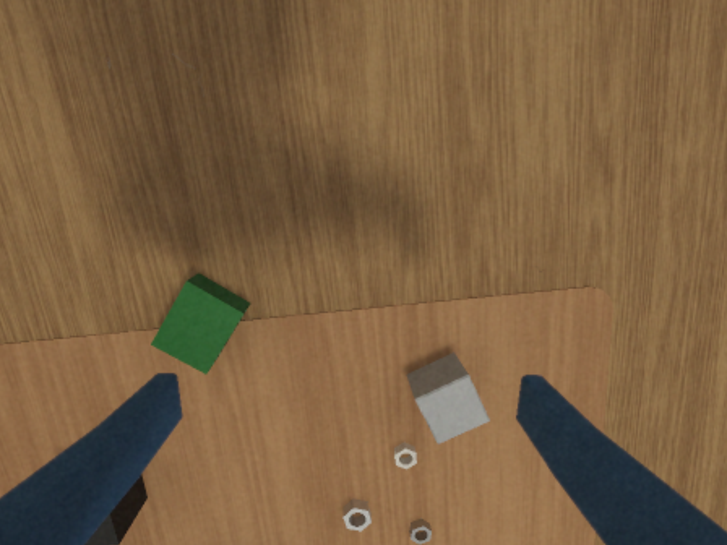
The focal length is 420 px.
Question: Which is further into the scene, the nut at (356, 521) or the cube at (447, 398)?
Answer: the nut

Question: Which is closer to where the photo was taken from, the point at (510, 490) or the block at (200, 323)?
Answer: the block at (200, 323)

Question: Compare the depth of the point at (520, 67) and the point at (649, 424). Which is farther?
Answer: the point at (649, 424)

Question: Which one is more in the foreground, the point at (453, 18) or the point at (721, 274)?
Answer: the point at (453, 18)

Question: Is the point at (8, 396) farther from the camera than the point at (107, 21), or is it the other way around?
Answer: the point at (8, 396)

